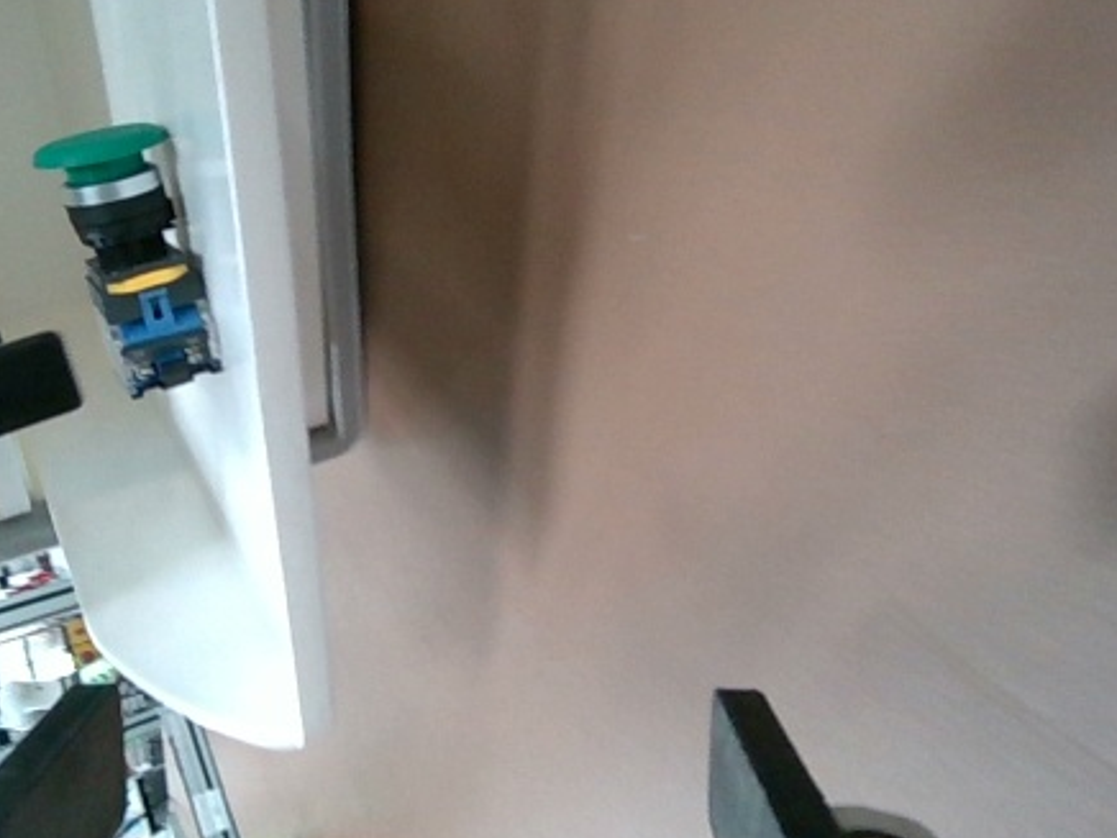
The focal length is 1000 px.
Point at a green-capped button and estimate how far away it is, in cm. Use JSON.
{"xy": [98, 157], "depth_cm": 32.0}
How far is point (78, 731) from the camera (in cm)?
13.5
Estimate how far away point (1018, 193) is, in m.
0.16
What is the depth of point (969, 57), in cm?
15.8
